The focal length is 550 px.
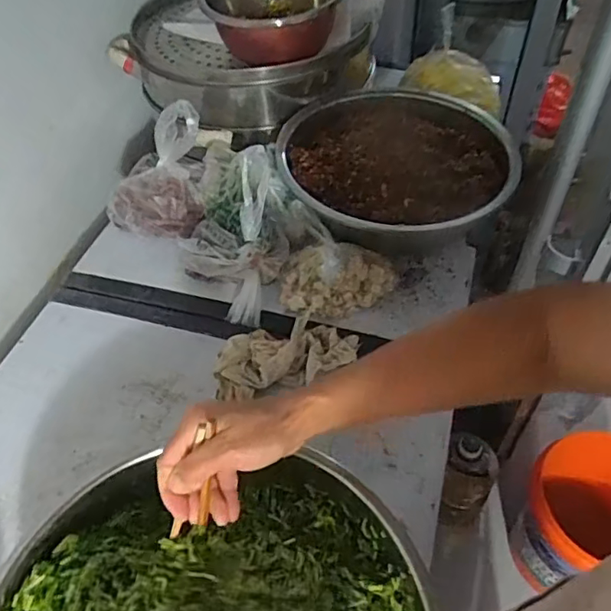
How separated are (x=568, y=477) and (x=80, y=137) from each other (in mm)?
1423

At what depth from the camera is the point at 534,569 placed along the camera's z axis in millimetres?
1298

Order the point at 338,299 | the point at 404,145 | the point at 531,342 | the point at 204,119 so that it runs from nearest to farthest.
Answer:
1. the point at 531,342
2. the point at 338,299
3. the point at 404,145
4. the point at 204,119

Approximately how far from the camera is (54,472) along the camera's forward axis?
2.330 feet

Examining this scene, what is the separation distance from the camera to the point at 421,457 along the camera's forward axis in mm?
701

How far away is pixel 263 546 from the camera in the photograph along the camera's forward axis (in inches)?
19.17

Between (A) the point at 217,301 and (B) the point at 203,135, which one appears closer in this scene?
(A) the point at 217,301

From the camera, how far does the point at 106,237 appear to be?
954 millimetres

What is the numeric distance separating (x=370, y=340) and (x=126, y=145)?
2.532 ft

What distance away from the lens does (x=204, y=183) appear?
925 millimetres

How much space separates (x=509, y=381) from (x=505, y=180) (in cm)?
59.8

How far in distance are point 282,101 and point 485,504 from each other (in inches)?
41.42

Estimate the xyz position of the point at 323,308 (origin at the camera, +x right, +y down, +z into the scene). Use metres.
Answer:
(0.027, 0.005, 0.835)

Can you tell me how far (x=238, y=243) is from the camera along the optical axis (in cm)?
82.4

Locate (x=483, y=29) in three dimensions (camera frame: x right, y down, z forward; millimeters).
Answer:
(783, -1214, 2428)

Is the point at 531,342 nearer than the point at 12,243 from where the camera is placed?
Yes

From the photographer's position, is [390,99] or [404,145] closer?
[404,145]

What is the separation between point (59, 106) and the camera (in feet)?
3.586

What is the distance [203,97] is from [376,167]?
1.178 ft

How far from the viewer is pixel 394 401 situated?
43.4 centimetres

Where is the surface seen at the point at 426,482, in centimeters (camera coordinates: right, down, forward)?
(14.9, 21.9, 68.1)

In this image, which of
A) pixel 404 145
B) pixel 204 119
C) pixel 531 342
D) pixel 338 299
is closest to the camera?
pixel 531 342

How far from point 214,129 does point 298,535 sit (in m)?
0.745
